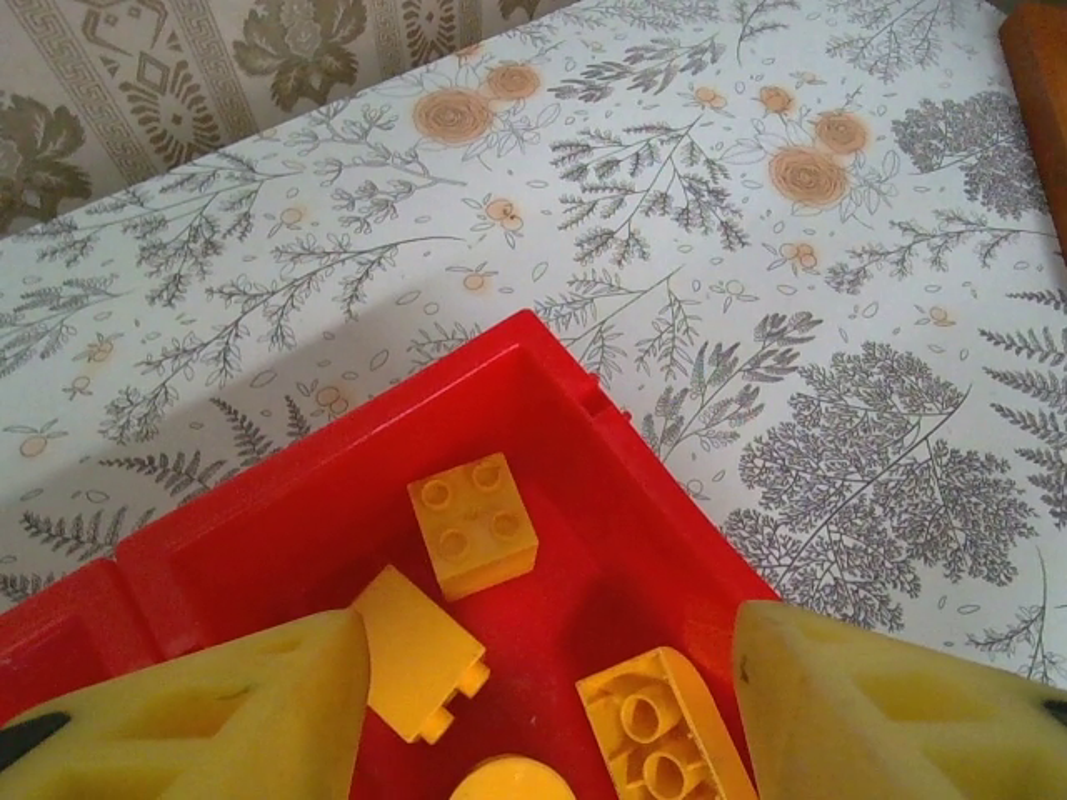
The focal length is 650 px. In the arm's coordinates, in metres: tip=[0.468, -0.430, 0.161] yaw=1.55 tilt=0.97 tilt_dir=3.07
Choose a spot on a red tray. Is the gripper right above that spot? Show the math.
Red tray: at (636, 575)
Spot straight below the gripper: (516, 709)
Offset right in the picture ≈ 0.035 m
Offset up in the picture ≈ 0.036 m
Picture right, in the arm's axes = (cos(yaw), sin(yaw)) = (cos(1.55), sin(1.55)) = (0.021, 1.000)
Picture up, in the arm's axes = (-sin(yaw), cos(yaw)) = (-1.000, 0.021)
Move = offset right * picture right + offset up * picture up = 0.035 * (0.021, 1.000) + 0.036 * (-1.000, 0.021) = (-0.035, 0.036) m
Goal = tip + move = (0.468, -0.430) + (-0.035, 0.036) = (0.433, -0.394) m
Distance to move = sqrt((-0.035)^2 + 0.036^2) = 0.050 m
Lined up (within 0.02 m)? 0.050 >= 0.02, so no
